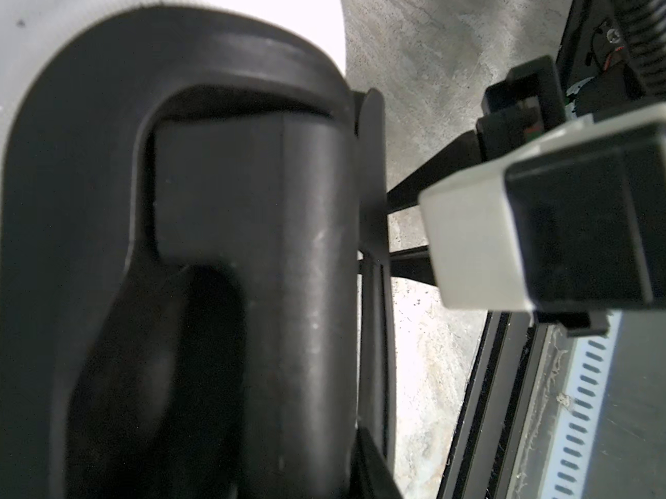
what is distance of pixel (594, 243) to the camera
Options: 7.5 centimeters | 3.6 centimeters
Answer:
7.5 centimeters
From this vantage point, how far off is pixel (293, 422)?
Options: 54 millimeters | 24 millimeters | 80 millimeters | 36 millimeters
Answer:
54 millimeters
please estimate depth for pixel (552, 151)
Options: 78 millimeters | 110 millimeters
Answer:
78 millimeters
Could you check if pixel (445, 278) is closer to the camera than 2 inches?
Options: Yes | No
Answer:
No
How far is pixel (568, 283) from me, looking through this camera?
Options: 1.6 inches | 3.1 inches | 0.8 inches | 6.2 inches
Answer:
3.1 inches
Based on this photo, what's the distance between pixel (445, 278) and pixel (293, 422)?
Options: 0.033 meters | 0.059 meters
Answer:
0.059 meters
